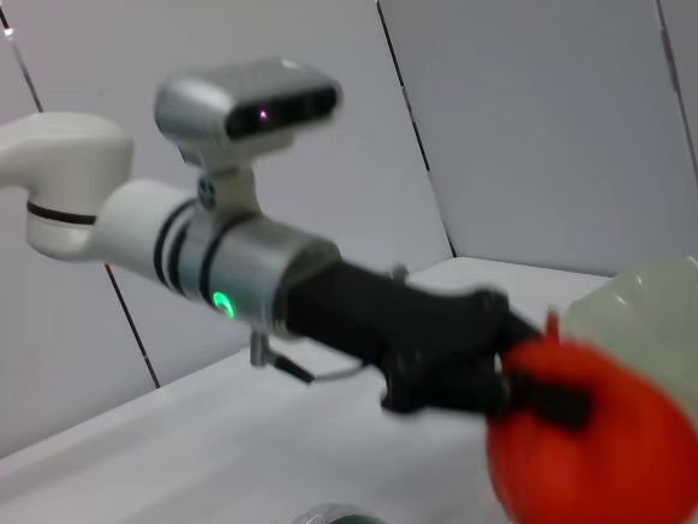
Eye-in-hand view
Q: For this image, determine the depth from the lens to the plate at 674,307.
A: 50.3 centimetres.
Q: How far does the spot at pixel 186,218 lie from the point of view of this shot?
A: 39.4 centimetres.
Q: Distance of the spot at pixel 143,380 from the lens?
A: 82.2 centimetres.
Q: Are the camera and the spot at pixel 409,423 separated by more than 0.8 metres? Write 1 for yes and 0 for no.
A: 0
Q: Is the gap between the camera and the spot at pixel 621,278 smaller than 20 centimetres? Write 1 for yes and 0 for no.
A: 0
